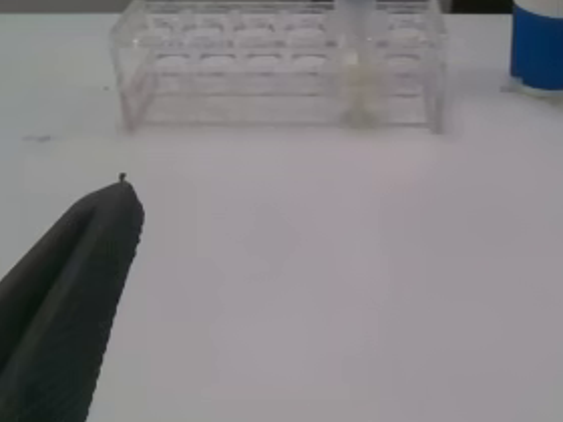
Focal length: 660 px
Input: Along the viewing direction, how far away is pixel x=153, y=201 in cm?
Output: 43.1 centimetres
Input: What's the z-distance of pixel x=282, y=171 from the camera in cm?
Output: 45.1 centimetres
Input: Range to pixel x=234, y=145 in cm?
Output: 48.1 centimetres
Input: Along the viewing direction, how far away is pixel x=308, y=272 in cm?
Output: 36.9 centimetres
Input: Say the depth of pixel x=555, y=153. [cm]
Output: 45.2 centimetres
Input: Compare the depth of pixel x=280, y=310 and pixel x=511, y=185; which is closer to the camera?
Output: Pixel x=280, y=310
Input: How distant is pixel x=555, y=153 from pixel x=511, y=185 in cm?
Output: 5.7 centimetres
